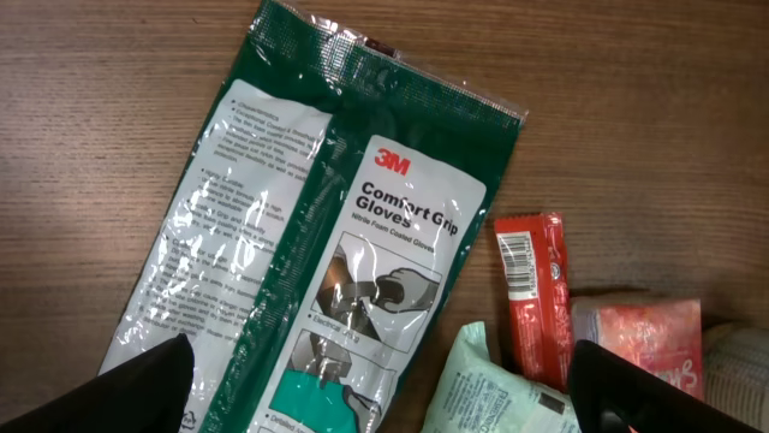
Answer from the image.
What's the left-right, up-down, front-back correction to get the jaws on the pale green wipes packet? Right: 0.043 metres, then down: 0.064 metres, then forward: 0.041 metres
Please report the distance between the fingertips and the barcode. 0.115 metres
